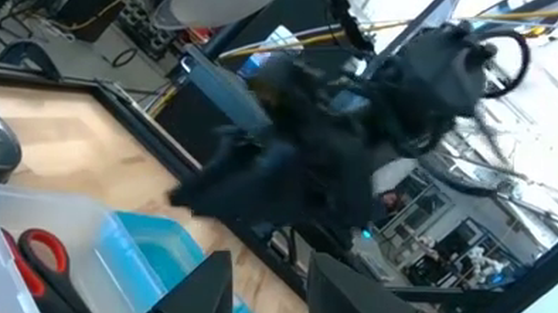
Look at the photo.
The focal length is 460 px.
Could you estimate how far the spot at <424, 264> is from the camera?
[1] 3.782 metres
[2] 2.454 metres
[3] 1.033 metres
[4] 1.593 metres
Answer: [1] 3.782 metres
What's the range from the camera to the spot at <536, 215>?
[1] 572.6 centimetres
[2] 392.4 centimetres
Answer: [2] 392.4 centimetres
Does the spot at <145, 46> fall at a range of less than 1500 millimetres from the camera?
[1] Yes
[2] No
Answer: [2] No
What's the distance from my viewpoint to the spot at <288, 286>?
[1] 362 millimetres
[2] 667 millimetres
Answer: [2] 667 millimetres
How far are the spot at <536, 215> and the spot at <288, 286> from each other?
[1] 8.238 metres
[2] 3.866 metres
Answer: [2] 3.866 metres
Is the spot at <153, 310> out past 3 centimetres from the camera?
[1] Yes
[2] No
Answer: [1] Yes
